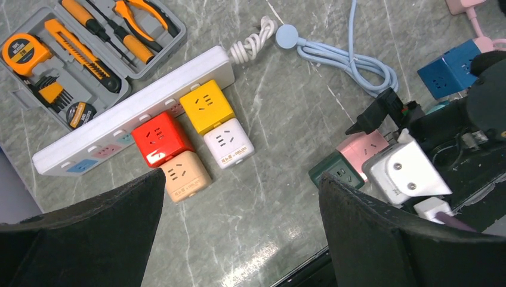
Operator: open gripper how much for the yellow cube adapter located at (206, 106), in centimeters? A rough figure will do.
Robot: 6
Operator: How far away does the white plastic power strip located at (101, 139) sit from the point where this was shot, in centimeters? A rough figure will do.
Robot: 35
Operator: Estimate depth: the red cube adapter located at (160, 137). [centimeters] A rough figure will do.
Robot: 36
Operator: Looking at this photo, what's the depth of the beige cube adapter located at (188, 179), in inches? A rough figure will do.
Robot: 14
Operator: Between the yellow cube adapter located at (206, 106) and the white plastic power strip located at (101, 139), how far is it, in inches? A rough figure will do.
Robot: 6
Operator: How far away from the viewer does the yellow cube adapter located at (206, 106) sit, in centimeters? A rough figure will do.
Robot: 37
